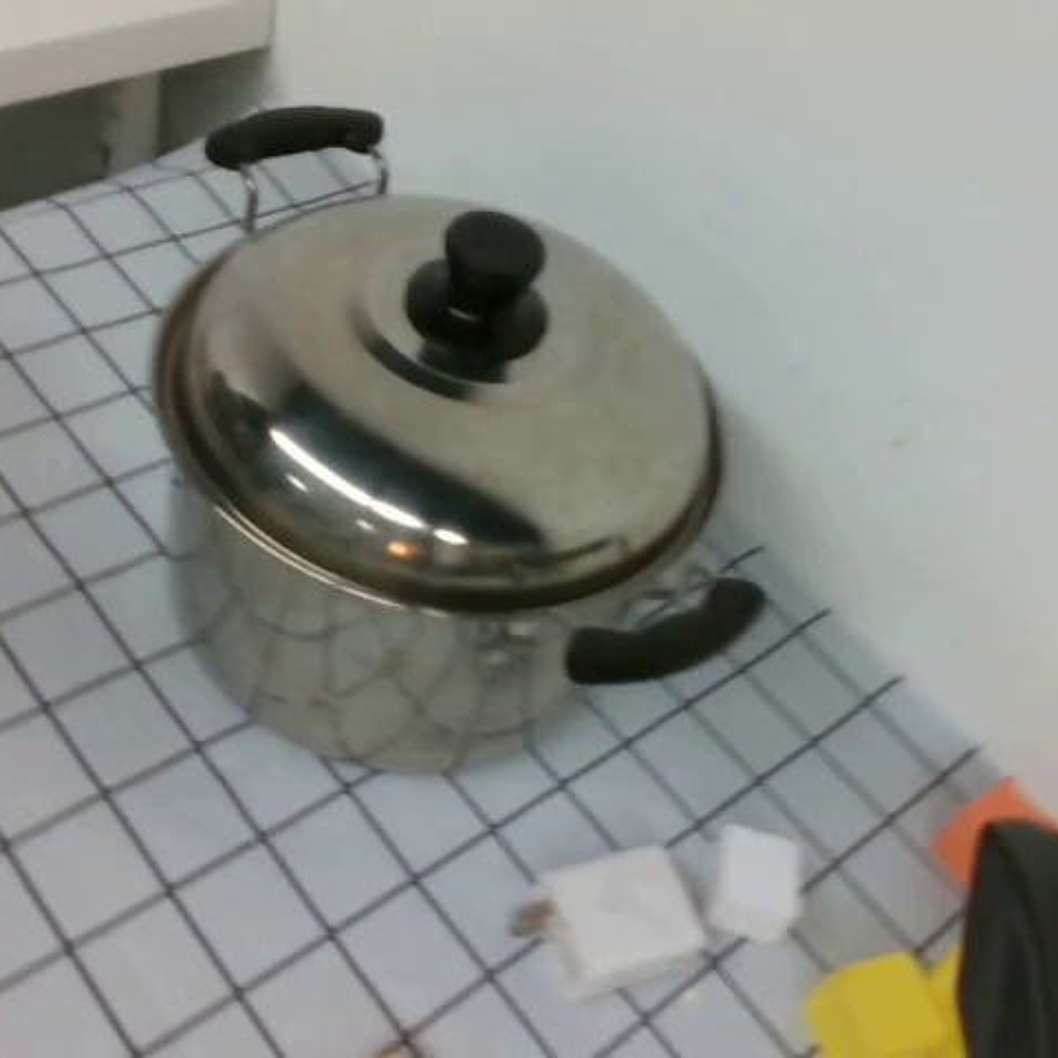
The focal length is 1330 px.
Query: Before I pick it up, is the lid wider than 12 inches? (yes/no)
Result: no
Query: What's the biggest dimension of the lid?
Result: 8.7 inches
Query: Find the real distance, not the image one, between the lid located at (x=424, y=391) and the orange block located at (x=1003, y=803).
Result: 13.5 inches
